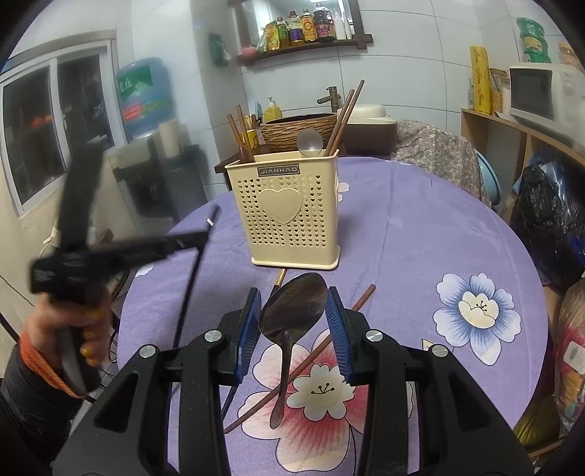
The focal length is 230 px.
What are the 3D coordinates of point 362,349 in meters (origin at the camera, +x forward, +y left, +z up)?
(0.073, -0.025, -0.042)

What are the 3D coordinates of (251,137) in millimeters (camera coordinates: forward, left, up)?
(1167, 235, 553)

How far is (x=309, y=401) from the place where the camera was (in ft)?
0.567

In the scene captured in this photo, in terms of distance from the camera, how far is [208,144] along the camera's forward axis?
39.80 inches

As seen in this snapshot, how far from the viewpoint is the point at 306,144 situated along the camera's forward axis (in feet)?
0.943

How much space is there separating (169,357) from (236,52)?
150.3 cm

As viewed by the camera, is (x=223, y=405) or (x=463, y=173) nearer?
(x=223, y=405)

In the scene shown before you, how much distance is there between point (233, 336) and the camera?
0.080 meters

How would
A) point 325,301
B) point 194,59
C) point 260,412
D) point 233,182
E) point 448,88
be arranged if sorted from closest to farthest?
point 325,301
point 260,412
point 233,182
point 194,59
point 448,88

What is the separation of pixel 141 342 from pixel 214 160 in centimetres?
99.6

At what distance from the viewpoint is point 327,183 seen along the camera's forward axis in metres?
0.250

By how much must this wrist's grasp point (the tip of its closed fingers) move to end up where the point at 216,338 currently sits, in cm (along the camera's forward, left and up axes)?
(-5.5, 2.9, -0.2)

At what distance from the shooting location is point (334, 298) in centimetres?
10.8

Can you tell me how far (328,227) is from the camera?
282mm

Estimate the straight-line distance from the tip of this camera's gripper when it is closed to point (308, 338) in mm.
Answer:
132

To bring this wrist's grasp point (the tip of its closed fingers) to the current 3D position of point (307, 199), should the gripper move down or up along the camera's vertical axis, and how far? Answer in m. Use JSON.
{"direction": "up", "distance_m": 0.081}

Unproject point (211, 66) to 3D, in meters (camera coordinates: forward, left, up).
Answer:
(0.843, 0.416, 0.859)

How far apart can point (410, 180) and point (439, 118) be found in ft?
2.760

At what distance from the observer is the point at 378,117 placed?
68.0 cm

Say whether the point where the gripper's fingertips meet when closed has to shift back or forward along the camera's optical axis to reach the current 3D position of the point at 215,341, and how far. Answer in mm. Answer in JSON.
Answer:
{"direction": "back", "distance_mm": 56}

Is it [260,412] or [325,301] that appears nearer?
[325,301]

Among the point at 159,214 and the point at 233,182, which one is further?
the point at 159,214

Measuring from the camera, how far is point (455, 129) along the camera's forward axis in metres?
0.927

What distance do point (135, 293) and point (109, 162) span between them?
3.253ft

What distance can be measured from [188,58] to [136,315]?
1.118 metres

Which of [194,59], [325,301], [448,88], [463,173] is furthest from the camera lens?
[448,88]

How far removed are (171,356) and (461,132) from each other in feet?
4.783
